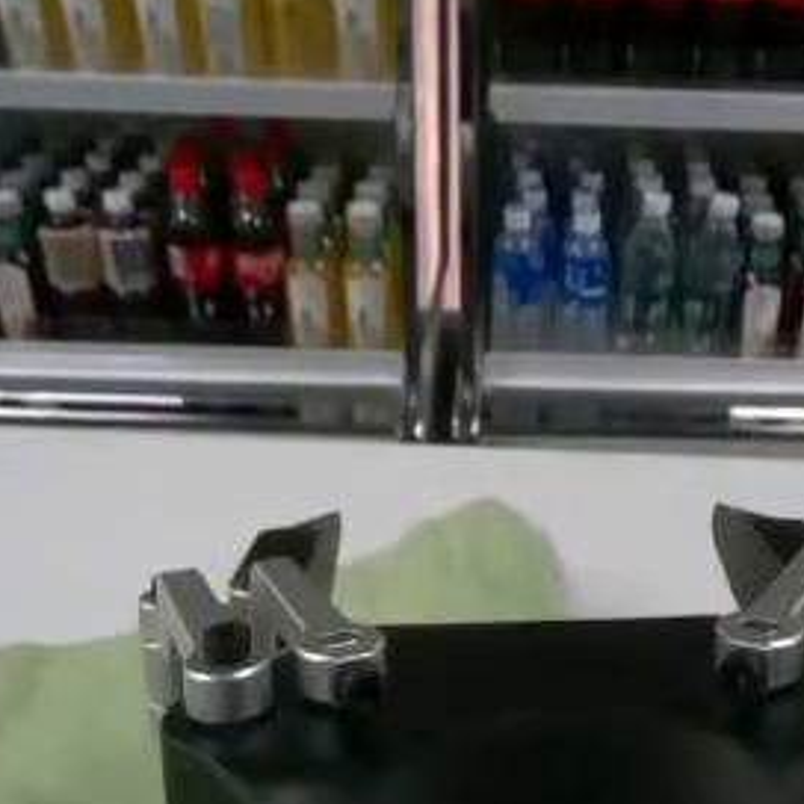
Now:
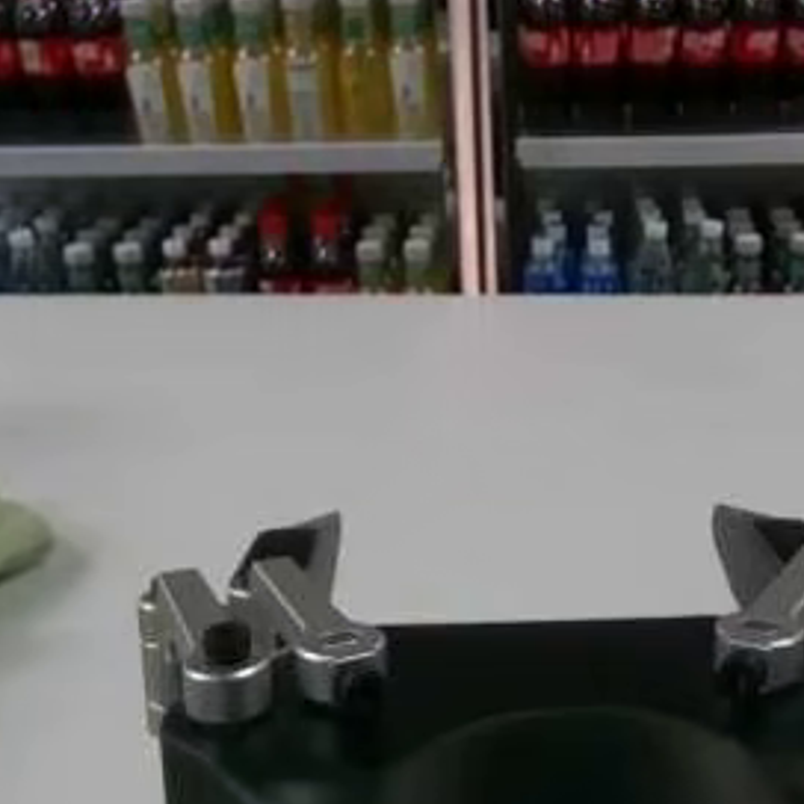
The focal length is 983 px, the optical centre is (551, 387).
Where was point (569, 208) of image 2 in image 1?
[550, 167]
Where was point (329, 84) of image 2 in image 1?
[254, 1]
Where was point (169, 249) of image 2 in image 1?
[54, 202]
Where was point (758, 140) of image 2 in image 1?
[790, 102]
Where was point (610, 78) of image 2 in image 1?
[610, 13]
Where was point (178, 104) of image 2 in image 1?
[58, 19]
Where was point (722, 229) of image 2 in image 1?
[737, 206]
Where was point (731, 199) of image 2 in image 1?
[745, 164]
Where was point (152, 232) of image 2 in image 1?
[34, 176]
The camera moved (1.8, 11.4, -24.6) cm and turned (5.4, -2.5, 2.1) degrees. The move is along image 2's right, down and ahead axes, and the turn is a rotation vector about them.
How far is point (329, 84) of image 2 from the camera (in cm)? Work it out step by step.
Match in image 1: (254, 1)
Lens distortion: small
Corrected for the turn = (254, 1) rotated by (-5.4, 2.5, -2.1) degrees = (297, 118)
Disparity in y = 118 − 84 = 34 px
Pixels from centre = 118 − 387 = -269 px
Depth = (focal length × move down − pixels from centre × move ahead) / disparity = (983 × 11.4 − (-269) × (-24.6)) / 34 = (11206.2 − 6617.4) / 34 = 4588.8 / 34 = 135.0 cm
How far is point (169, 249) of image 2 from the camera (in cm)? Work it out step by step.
Match in image 1: (54, 202)
Lens distortion: small
Corrected for the turn = (54, 202) rotated by (-5.4, 2.5, -2.1) degrees = (108, 316)
Disparity in y = 316 − 249 = 67 px
Pixels from centre = 316 − 387 = -71 px
Depth = (focal length × move down − pixels from centre × move ahead) / disparity = (983 × 11.4 − (-71) × (-24.6)) / 67 = (11206.2 − 1746.6) / 67 = 9459.6 / 67 = 141.2 cm
